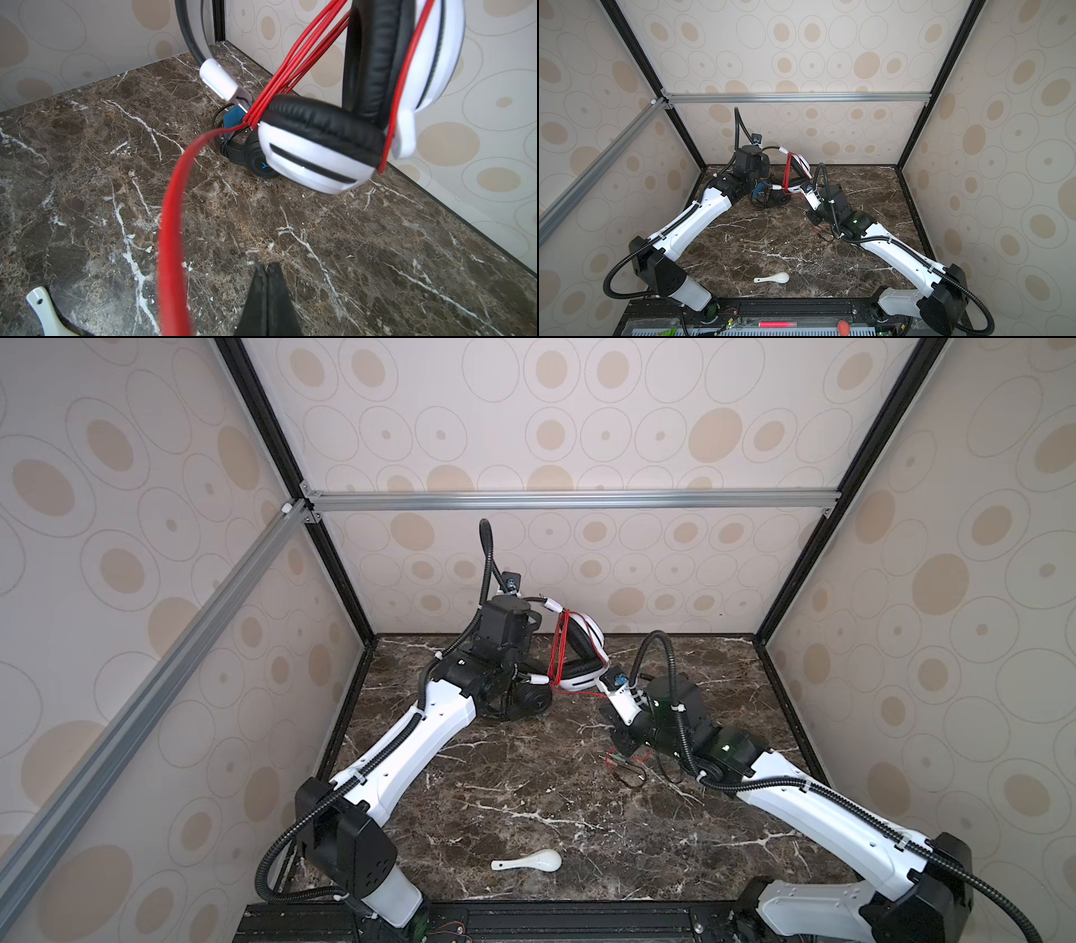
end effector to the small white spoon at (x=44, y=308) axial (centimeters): 9
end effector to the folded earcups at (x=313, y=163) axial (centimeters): 5
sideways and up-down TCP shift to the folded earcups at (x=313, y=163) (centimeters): 3 right, 3 up
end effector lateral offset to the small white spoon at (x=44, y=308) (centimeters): 30 left
